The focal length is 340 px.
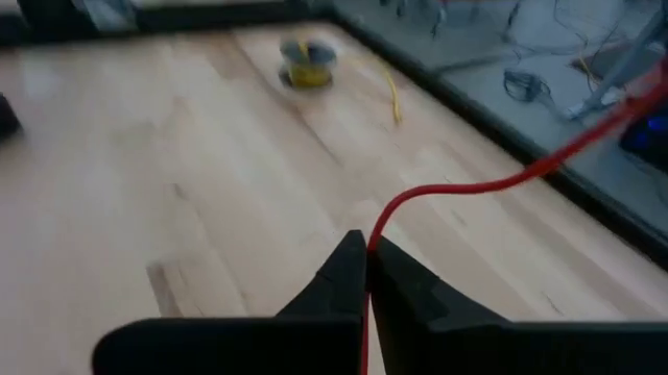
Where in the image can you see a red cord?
(491, 185)

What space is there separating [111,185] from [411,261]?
0.857 feet

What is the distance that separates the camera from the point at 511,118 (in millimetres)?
1981

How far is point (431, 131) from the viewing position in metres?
0.380

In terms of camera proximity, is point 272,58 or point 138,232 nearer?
point 138,232

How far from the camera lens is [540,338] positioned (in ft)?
0.117

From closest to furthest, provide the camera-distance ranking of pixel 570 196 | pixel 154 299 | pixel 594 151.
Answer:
pixel 154 299
pixel 570 196
pixel 594 151

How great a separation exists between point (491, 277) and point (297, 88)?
28.8 cm

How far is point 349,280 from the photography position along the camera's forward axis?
72 millimetres

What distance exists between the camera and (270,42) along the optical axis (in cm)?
47.3

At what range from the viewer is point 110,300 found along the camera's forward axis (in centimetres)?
20.1

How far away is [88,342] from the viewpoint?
184 mm

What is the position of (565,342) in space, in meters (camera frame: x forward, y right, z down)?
(0.036, 0.025, 0.016)

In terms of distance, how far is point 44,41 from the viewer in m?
0.376

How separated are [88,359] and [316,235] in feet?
0.499

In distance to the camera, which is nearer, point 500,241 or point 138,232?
point 138,232

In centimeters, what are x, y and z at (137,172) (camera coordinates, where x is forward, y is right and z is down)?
(27.3, -16.1, -1.4)

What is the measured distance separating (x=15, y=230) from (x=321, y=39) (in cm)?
42.8
